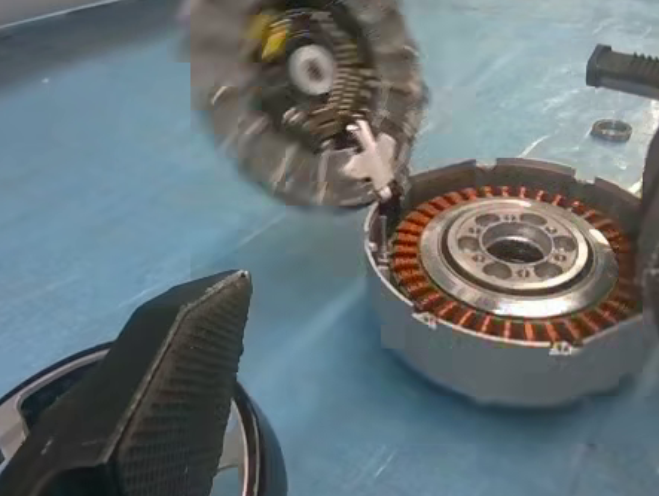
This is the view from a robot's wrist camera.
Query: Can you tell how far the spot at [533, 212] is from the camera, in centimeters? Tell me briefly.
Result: Looking through the camera, the spot at [533, 212] is about 18.1cm away.
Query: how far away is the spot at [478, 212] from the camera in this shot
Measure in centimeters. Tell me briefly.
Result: The spot at [478, 212] has a depth from the camera of 18.3cm.
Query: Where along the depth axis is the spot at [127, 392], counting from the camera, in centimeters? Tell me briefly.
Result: The spot at [127, 392] is at a depth of 6.6cm.
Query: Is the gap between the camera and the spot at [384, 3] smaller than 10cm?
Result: No.
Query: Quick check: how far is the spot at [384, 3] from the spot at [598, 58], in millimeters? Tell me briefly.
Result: The Euclidean distance from the spot at [384, 3] to the spot at [598, 58] measures 72mm.
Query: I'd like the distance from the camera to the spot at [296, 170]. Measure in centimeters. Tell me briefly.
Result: The range from the camera to the spot at [296, 170] is 16.6cm.
